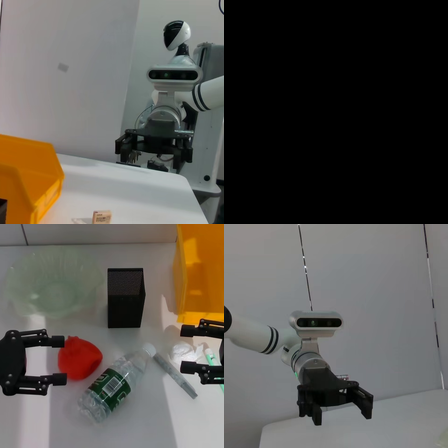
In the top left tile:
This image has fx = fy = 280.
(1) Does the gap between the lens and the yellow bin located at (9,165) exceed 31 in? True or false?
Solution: False.
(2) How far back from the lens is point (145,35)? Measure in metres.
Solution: 2.765 m.
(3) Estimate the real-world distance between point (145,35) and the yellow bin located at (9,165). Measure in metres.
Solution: 2.536 m.
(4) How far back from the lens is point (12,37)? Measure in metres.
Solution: 0.841 m.
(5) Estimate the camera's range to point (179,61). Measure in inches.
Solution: 77.2 in.
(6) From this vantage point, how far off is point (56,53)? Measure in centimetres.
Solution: 84.9 cm.
